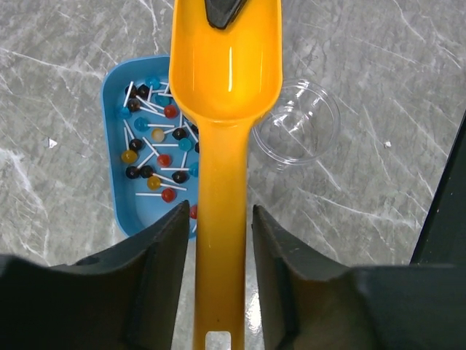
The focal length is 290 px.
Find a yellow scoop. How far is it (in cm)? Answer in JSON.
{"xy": [226, 72], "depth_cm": 16.6}
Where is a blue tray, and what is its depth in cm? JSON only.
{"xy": [136, 213], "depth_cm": 29.8}
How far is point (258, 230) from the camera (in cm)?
11.5
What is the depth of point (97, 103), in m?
0.322
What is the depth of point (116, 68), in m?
0.285
